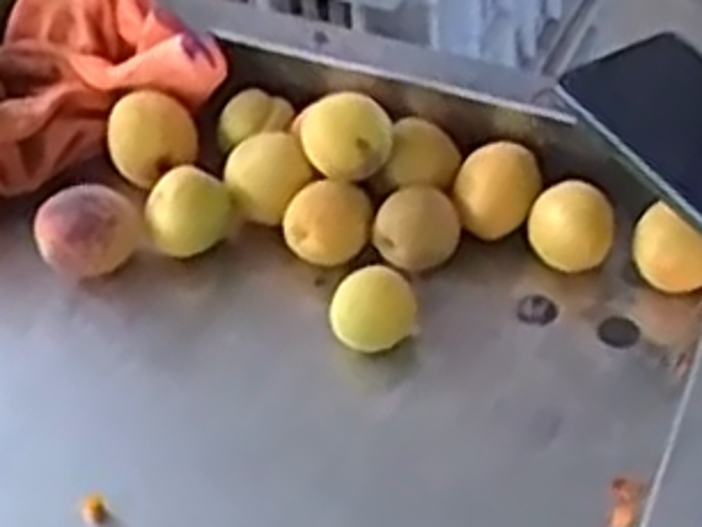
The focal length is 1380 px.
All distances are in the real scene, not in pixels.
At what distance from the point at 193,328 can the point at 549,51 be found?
400mm

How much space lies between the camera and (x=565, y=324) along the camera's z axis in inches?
24.73

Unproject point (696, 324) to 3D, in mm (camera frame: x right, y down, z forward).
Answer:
(158, 28, 622)

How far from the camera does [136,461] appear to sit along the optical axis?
23.39 inches

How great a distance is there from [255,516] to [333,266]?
0.441ft

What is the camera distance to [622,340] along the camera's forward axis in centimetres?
62.6

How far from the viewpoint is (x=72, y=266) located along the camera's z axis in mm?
654

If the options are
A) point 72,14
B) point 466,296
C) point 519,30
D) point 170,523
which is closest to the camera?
point 170,523

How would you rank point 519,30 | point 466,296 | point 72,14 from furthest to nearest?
point 519,30, point 72,14, point 466,296

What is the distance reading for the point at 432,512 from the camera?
22.46 inches

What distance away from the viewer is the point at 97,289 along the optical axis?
674 millimetres

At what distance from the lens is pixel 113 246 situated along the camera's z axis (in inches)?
26.12

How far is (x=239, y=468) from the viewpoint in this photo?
592 millimetres

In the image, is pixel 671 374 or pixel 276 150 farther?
pixel 276 150

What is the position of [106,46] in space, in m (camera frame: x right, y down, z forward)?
(-0.123, -0.110, 0.726)

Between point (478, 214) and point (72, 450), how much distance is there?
8.45 inches

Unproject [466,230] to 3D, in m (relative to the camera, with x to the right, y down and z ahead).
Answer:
(0.056, -0.016, 0.664)

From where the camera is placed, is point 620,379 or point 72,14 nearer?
point 620,379

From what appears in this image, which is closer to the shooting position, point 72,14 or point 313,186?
point 313,186

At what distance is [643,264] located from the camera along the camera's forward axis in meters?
0.630

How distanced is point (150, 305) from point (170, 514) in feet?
0.416

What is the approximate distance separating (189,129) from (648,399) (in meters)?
0.257

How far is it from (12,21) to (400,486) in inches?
13.33
